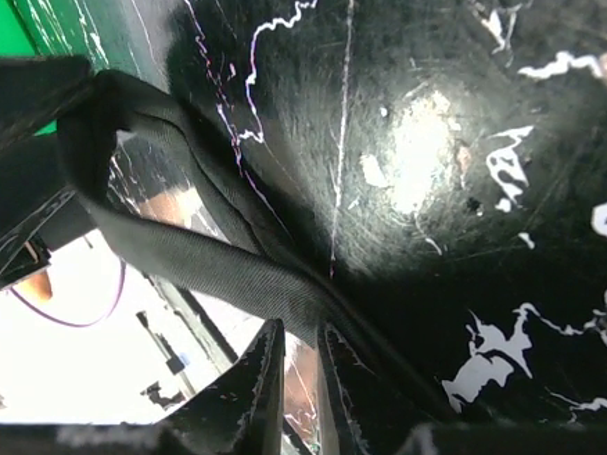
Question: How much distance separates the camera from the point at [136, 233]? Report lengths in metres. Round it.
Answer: I'd estimate 0.16 m.

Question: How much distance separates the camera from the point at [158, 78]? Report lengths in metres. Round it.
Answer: I'd estimate 0.17 m.

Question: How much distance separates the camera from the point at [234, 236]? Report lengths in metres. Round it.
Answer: I'd estimate 0.17 m.

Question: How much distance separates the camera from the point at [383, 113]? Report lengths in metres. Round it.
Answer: I'd estimate 0.08 m.

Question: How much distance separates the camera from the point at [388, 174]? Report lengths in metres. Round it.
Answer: I'd estimate 0.09 m.

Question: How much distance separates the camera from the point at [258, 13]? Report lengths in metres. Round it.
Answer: I'd estimate 0.10 m.

